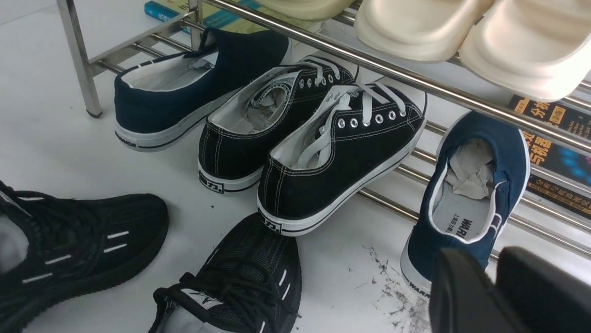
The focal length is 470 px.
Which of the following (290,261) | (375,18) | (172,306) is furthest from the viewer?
(290,261)

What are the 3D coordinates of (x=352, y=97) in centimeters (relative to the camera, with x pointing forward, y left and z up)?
(49.8, -6.1, 7.3)

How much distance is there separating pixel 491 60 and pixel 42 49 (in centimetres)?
71.5

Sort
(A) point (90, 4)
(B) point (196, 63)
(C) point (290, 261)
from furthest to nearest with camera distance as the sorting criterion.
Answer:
(A) point (90, 4) → (B) point (196, 63) → (C) point (290, 261)

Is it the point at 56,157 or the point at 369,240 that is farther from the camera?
the point at 56,157

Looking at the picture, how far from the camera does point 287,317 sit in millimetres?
436

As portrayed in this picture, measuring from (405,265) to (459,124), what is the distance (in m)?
0.18

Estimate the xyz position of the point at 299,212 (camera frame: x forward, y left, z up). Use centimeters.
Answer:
(42.9, -0.4, -4.2)

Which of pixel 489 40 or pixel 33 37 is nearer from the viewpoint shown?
pixel 489 40

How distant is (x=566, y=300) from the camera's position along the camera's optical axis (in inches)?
3.41

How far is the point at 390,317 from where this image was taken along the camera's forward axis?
476mm

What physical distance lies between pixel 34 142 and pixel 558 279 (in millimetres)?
656

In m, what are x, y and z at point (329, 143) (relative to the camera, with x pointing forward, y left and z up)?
(0.461, -0.034, 0.022)

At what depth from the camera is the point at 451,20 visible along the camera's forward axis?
0.40 m

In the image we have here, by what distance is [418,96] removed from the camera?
553 millimetres

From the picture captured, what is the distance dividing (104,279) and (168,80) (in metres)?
0.22

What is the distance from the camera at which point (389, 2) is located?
0.42m

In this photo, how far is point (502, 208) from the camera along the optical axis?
1.387 ft

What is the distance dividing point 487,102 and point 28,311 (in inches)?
15.98

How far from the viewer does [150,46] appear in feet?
2.33

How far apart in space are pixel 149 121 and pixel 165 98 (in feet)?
0.09

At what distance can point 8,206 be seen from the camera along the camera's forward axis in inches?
14.42

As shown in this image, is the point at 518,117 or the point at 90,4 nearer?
the point at 518,117
